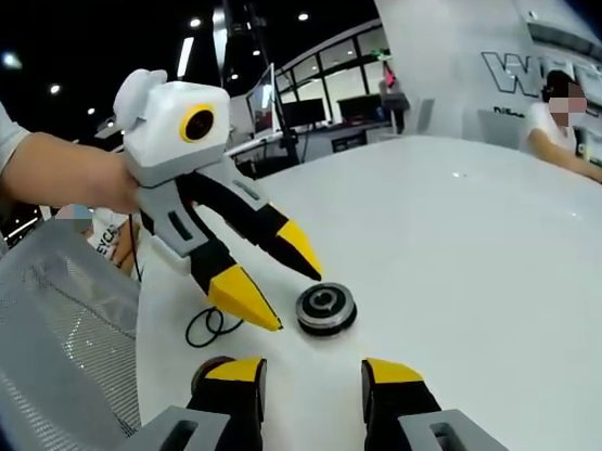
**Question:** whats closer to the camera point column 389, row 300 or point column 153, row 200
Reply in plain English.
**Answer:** Point column 153, row 200, by the look of it.

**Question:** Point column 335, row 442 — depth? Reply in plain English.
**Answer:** Maybe 79 millimeters.

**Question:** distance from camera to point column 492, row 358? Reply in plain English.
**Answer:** I'd estimate 89 millimeters.

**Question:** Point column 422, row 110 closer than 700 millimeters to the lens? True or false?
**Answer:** false

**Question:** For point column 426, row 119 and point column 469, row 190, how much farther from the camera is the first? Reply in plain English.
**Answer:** 1272 millimeters.

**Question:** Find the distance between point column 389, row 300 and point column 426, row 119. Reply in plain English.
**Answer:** Close to 1982 millimeters.

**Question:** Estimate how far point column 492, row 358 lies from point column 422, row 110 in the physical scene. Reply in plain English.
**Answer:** Close to 1910 millimeters.

